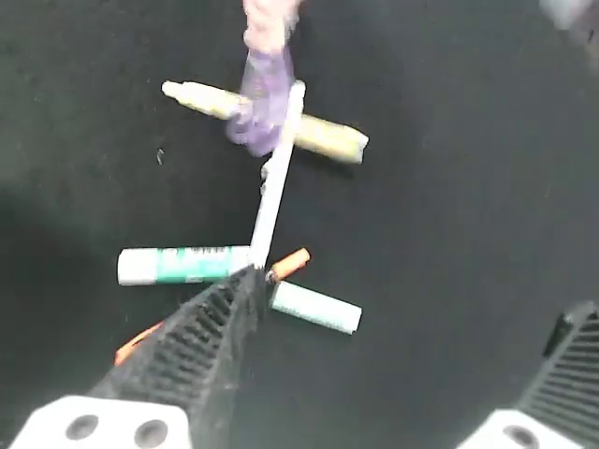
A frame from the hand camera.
Estimate the camera's range to the white pen at pixel (276, 192). Give it in meters.
0.290 m
Compare the depth of the surface at (425, 309) and the surface at (113, 298); which is closer to the camera?
the surface at (113, 298)
how much further back is the surface at (547, 235) compared to the surface at (234, 101)
Give it in meters.
0.047 m
Is the camera more than 0.15 m away from the surface at (57, 261)? Yes or no?
yes
